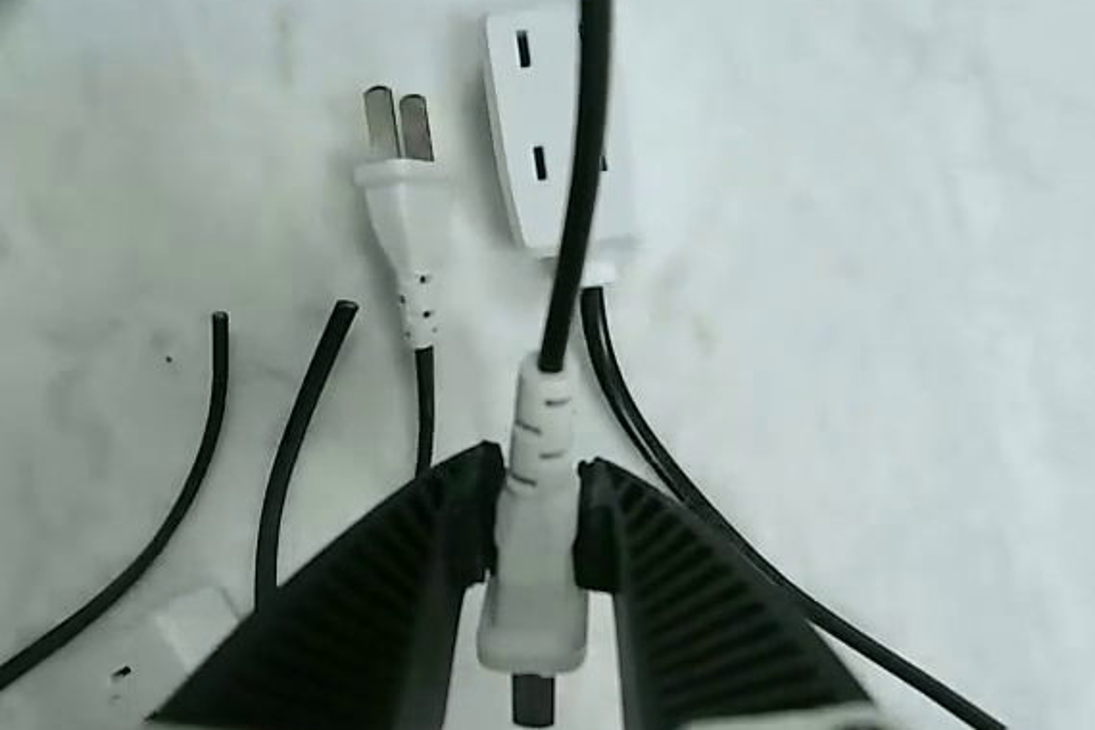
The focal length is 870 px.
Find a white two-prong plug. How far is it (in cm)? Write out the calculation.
Pixel: (408, 189)
Endpoints: (373, 226), (452, 201)
Size in the image = sqrt((452 - 373)**2 + (226 - 201)**2) = 83 px
True size ~ 1.8 cm
Depth = focal length * true size / size in the image = 870 * 1.8 / 83 = 18.9 cm
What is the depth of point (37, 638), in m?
0.22
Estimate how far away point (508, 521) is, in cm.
12.6
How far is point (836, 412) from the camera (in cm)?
18.7
